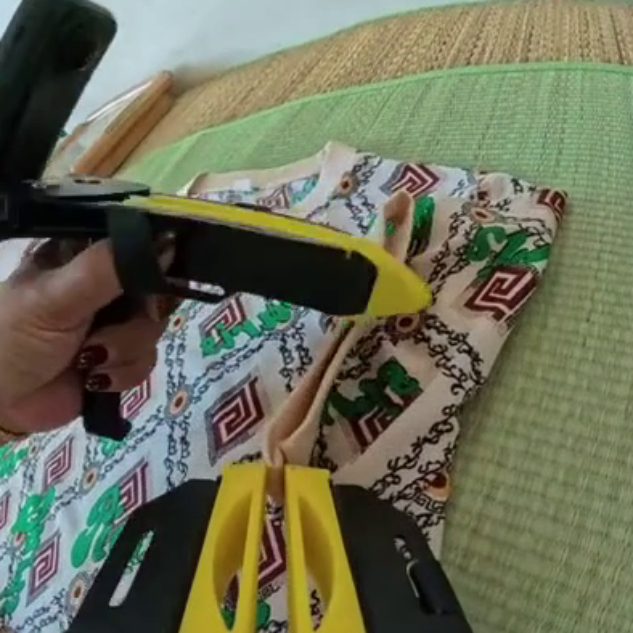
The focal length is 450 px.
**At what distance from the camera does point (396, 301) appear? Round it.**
17 cm

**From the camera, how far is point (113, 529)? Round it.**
22 cm

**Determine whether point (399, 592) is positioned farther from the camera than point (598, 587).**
no

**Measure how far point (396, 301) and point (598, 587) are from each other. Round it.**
12 cm

